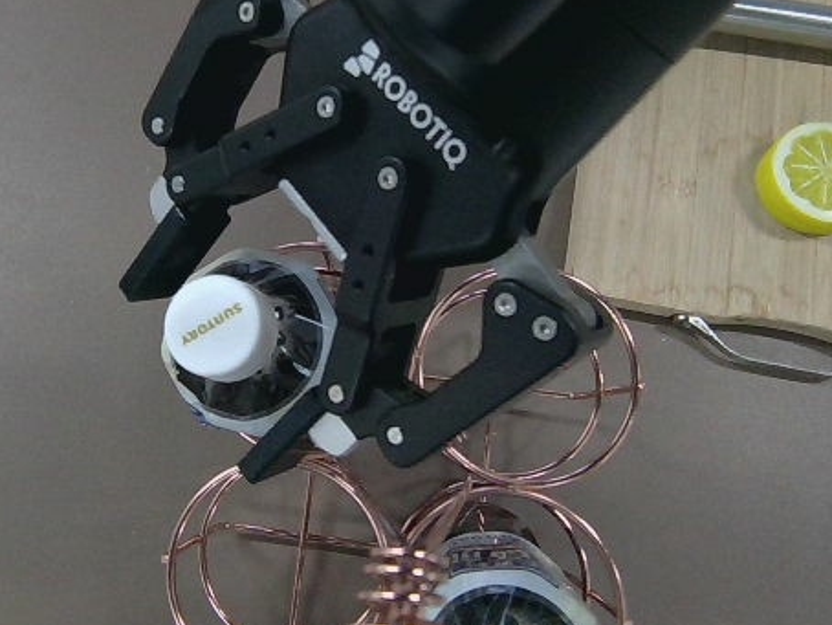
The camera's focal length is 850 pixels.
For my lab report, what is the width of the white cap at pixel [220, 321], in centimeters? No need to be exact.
3 cm
